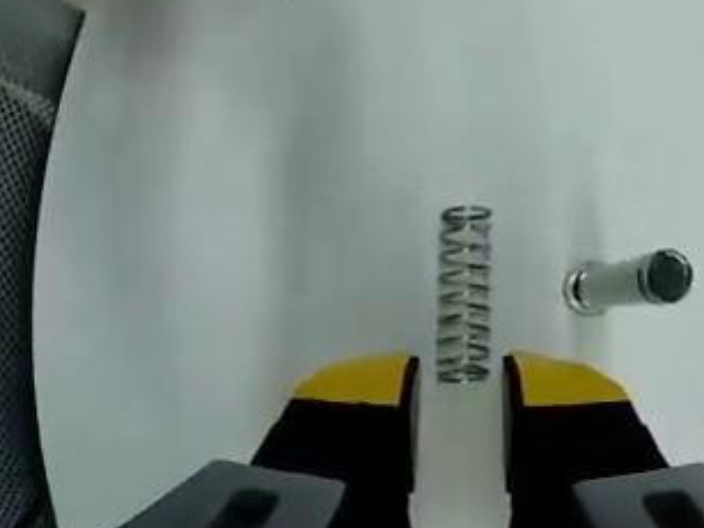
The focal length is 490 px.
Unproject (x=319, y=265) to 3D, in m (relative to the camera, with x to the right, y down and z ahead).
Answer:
(-0.010, 0.001, 0.152)

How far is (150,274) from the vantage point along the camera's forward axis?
163 millimetres

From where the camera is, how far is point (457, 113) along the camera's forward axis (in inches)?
5.90

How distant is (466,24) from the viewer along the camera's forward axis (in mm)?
153

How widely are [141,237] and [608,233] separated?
15.8cm

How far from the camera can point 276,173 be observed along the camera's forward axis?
0.158 meters

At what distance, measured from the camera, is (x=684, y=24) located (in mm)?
138

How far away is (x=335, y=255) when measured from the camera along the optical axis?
152mm

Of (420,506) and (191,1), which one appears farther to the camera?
(191,1)

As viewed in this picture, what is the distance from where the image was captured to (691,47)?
0.136 meters

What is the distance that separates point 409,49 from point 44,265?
168 millimetres

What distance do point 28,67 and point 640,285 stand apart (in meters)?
0.246

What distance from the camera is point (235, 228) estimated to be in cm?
15.9

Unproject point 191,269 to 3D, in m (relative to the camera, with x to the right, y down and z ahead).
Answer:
(-0.054, 0.004, 0.160)

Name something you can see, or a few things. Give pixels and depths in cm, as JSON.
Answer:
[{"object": "loose spring", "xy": [464, 285], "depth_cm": 14.3}, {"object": "bare metal pin", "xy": [624, 281], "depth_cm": 9.4}]

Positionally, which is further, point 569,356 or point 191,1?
point 191,1

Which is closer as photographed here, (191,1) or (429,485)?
(429,485)

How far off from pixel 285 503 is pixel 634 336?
11.8cm
